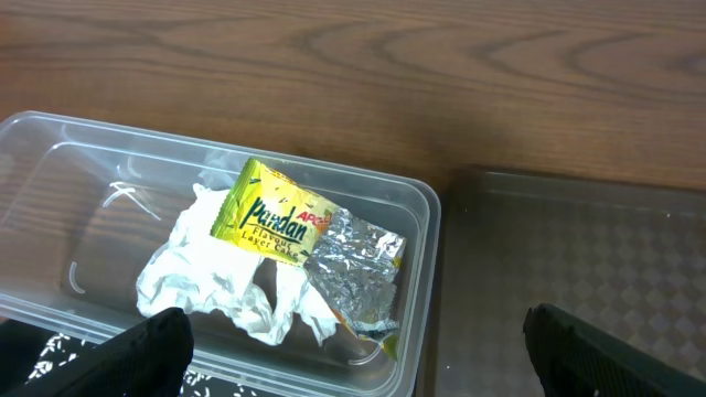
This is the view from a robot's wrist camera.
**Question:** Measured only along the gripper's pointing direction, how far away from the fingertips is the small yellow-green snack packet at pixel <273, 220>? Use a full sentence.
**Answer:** Ignoring sideways offset, the small yellow-green snack packet at pixel <273, 220> is ahead of the fingertips along the gripper's pointing direction by 5.5 inches.

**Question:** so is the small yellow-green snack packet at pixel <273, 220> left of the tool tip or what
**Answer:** yes

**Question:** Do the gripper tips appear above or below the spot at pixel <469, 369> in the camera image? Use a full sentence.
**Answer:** The gripper tips appear above the spot at pixel <469, 369> in the camera image.

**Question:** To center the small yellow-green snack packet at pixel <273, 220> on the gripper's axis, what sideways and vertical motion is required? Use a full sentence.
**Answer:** To line the gripper up with the small yellow-green snack packet at pixel <273, 220> in its own frame, it should move 2.2 inches to the left and 1.8 inches down.

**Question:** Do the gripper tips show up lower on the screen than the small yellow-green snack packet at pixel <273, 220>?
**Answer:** Yes.

